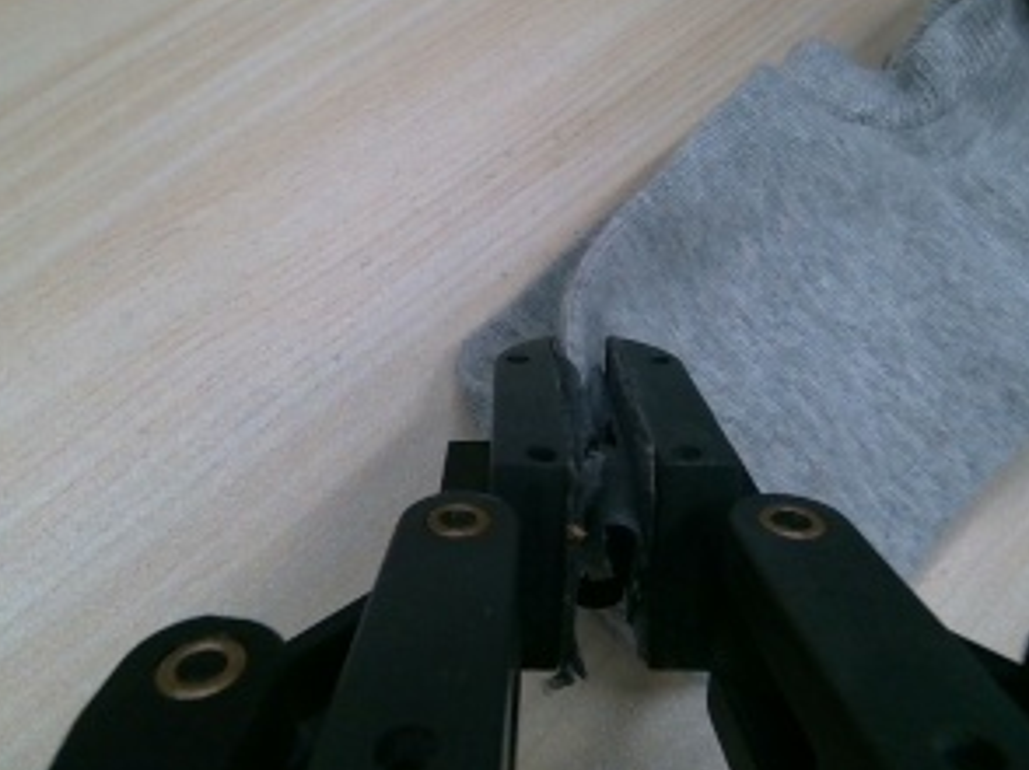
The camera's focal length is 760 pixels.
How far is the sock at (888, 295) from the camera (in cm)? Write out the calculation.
Real size ~ 8.1 cm
Endpoints: (717, 113), (1024, 440)
Size in the image = sqrt((1024 - 717)**2 + (440 - 113)**2) = 449 px
Distance from the camera = focal length * real size / size in the image = 760 * 8.1 / 449 = 13.7 cm
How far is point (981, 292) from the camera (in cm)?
12.7
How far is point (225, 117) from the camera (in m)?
0.148
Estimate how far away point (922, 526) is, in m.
0.107
